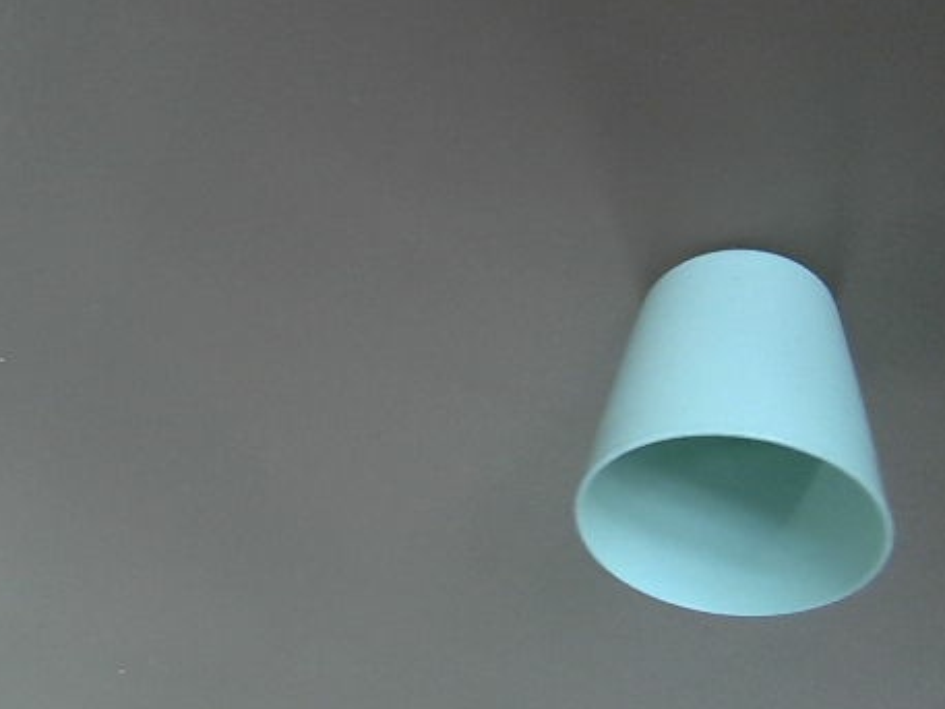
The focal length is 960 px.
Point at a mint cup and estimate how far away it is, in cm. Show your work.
Position in the image: (730, 499)
Opposite edges: (672, 271), (757, 614)
Span in the image = √((757 − 672)² + (614 − 271)²) = 353 px
Actual span ≈ 9.9 cm
Depth = focal length × actual span / span in the image = 960 × 9.9 / 353 = 26.9 cm
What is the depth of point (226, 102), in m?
0.290
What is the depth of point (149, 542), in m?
0.500
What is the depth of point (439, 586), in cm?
45.7
